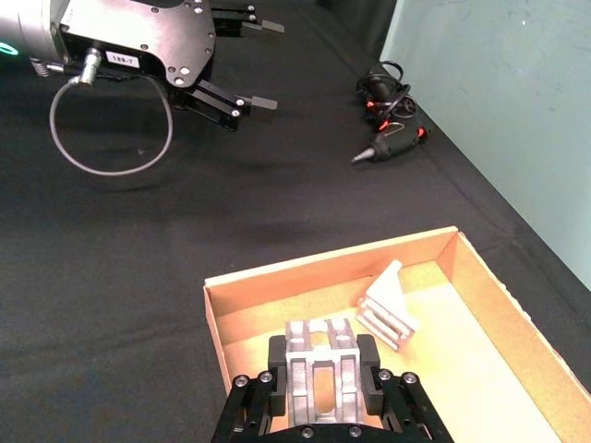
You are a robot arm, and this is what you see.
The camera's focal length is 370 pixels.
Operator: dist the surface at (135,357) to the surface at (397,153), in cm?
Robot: About 32.2 cm.
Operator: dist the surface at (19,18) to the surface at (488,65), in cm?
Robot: About 73.7 cm.
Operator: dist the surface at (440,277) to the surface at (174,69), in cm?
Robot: About 25.9 cm.
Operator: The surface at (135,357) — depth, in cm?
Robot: About 22.1 cm.
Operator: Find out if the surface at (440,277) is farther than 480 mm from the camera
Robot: Nope.
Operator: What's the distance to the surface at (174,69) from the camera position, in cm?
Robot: About 24.3 cm.
